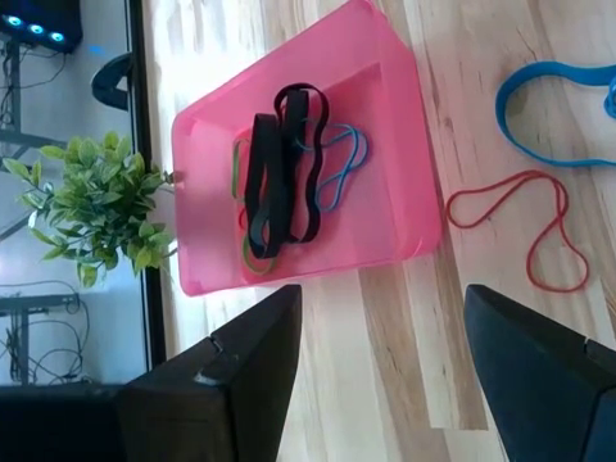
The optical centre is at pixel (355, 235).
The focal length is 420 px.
Operator: Where does the green potted plant lie, in centimetres, relative to the point between the gripper's closed fingertips? Use camera axes x right, y up, z backward.
Robot: -26.2, 4.2, -28.8
